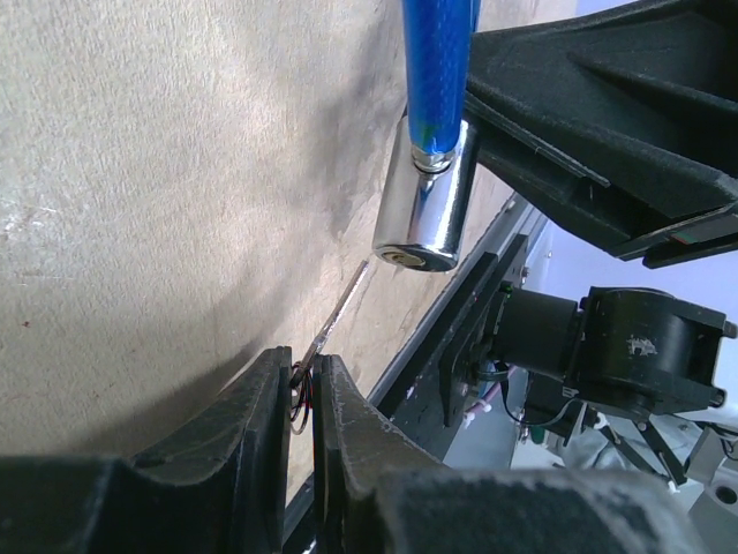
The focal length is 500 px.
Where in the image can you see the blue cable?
(438, 57)

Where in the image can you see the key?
[340,306]

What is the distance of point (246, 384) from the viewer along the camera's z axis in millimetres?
107

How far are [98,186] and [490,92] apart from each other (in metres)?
0.102

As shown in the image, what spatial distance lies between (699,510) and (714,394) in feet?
1.945

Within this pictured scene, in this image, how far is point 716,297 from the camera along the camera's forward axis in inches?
24.19

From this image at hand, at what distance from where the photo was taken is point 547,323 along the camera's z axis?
387mm

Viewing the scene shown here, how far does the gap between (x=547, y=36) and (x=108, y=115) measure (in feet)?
0.386

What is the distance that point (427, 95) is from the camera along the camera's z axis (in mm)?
104

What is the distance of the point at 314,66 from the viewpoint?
14.8 centimetres

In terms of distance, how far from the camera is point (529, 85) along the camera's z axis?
141 millimetres

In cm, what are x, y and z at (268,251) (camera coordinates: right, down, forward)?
(-3.1, -0.8, 14.9)

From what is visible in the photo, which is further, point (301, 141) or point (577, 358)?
point (577, 358)

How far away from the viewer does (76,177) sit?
8.9 centimetres

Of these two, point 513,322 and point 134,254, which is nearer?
point 134,254

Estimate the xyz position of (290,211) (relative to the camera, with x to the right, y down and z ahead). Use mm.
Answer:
(-25, -20, 154)

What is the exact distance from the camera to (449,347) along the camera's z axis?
342mm

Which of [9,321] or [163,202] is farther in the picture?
[163,202]

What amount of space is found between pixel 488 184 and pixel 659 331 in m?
0.148
